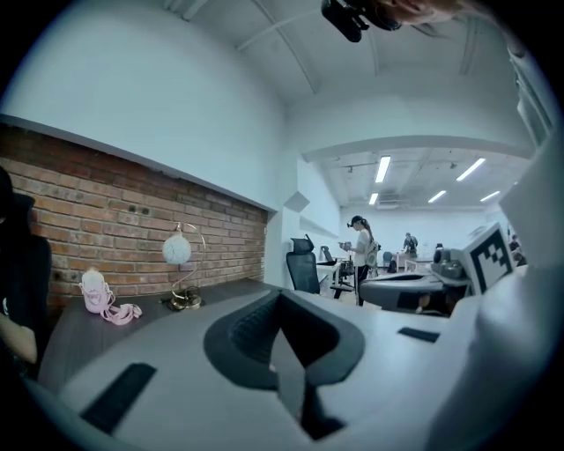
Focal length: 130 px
distance from camera to the surface at 261,209	4.4 ft
the surface at 397,267 distance to camera	12.6 ft
camera range to the surface at 289,244	4.6 ft
